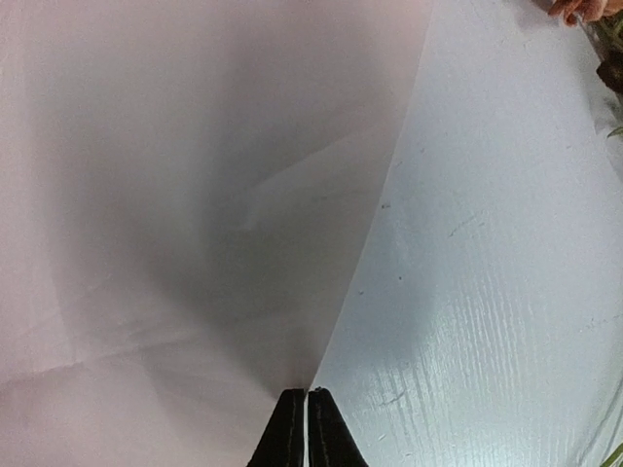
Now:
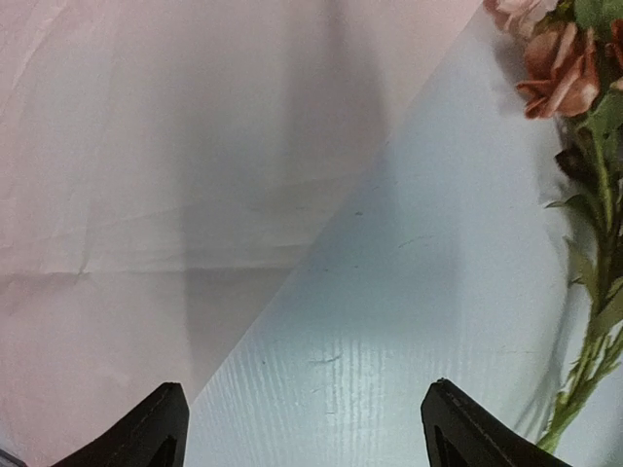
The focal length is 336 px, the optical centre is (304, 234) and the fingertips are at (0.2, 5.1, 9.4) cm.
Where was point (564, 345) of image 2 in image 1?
out of view
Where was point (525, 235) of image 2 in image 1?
[592, 178]
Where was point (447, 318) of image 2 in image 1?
[524, 307]
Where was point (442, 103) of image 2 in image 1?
[450, 31]
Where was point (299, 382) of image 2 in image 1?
[361, 434]
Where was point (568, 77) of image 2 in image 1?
out of view
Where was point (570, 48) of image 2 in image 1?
out of view
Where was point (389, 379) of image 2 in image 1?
[470, 400]
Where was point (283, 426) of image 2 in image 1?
out of view
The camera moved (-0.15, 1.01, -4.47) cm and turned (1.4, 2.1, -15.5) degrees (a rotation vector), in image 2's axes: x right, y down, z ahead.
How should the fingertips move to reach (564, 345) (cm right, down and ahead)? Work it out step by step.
In image 1: out of view, so can't triangulate
Depth ≈ 14.5 cm
Right of the camera ≈ 14.9 cm
Down from the camera ≈ 6.4 cm
From the fingertips = (right, down, depth) - fingertips = (14.9, 6.4, 14.5) - (0.2, 5.1, 9.4) = (14.7, 1.3, 5.1) cm
Between the fingers? no
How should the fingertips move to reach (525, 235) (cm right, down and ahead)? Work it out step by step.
In image 1: (592, 178)
Lens distortion: too large to triangulate
Depth ≈ 14.7 cm
Right of the camera ≈ 11.3 cm
Down from the camera ≈ 0.1 cm
From the fingertips = (right, down, depth) - fingertips = (11.3, 0.1, 14.7) - (0.2, 5.1, 9.4) = (11.1, -5.0, 5.3) cm
Between the fingers? no
